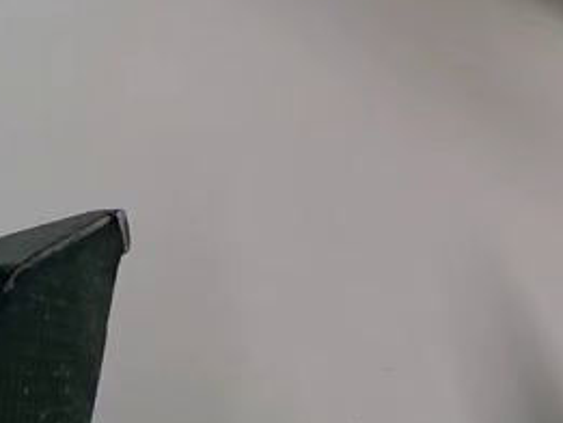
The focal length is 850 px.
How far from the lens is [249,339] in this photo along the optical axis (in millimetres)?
150

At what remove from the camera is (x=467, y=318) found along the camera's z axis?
154 millimetres

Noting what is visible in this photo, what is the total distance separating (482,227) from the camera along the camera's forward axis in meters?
0.171

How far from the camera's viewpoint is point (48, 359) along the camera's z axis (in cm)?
8.3

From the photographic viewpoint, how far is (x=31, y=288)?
0.262ft

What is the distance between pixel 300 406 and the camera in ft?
0.462

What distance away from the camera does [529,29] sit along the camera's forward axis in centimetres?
23.3

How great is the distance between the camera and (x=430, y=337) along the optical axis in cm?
15.1

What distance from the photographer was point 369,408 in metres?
0.141
